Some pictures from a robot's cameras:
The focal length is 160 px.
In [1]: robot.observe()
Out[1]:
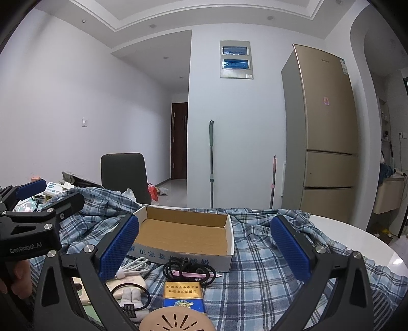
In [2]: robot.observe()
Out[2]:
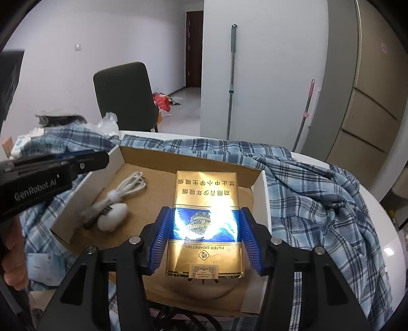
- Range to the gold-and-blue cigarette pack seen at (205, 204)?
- Approx. 5 in.
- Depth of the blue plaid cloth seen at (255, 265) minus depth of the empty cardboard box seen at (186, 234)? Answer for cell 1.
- Approx. -4 in.
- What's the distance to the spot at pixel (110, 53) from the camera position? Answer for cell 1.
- Approx. 60 in.
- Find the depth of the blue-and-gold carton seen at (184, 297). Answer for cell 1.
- Approx. 6 in.
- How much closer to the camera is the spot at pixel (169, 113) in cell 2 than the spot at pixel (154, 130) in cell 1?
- 41 in.
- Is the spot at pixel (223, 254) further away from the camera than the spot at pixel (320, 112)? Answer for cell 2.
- No.
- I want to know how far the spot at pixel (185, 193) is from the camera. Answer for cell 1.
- Approx. 127 in.
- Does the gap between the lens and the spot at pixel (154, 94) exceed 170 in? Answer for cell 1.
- No.
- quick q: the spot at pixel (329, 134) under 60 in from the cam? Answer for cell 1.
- Yes.
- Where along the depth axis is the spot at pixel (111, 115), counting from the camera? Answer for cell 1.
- Approx. 75 in.
